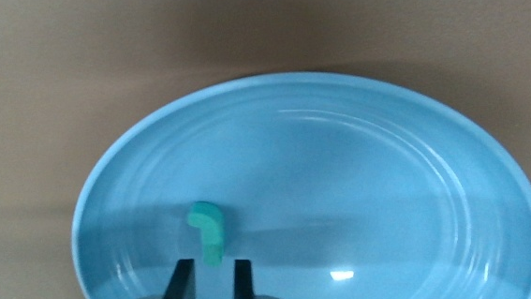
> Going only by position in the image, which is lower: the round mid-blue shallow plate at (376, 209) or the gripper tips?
the gripper tips
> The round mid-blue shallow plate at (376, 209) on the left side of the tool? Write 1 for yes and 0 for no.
0
